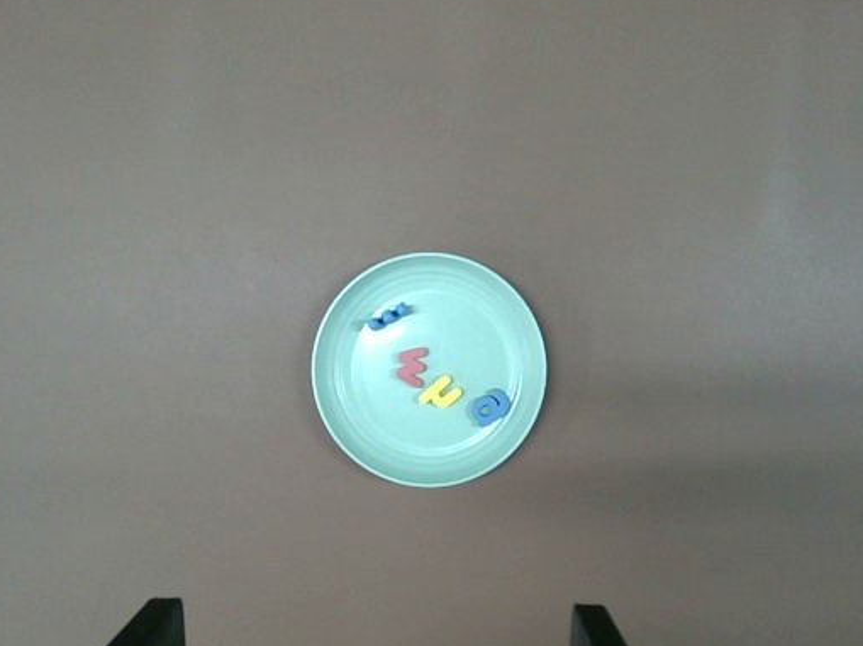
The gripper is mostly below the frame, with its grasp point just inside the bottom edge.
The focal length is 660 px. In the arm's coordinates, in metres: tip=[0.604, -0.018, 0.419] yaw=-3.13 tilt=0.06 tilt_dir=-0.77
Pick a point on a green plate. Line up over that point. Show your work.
Green plate: pixel (473, 323)
Spot straight below the gripper: (429, 436)
Gap right in the picture ≈ 0.041 m
Gap up in the picture ≈ 0.099 m
Picture right, in the arm's axes = (cos(yaw), sin(yaw)) = (cos(-3.13), sin(-3.13)) = (-1.000, -0.012)
Picture up, in the arm's axes = (-sin(yaw), cos(yaw)) = (0.012, -1.000)
Move = gap right · picture right + gap up · picture up = 0.041 · (-1.000, -0.012) + 0.099 · (0.012, -1.000) = (-0.040, -0.099) m
Goal = tip + move = (0.604, -0.018) + (-0.040, -0.099) = (0.564, -0.117) m
Length of the move = √((-0.040)² + (-0.099)²) = 0.107 m
Lined up before moving (within 0.02 m)? 0.107 ≥ 0.02, so no
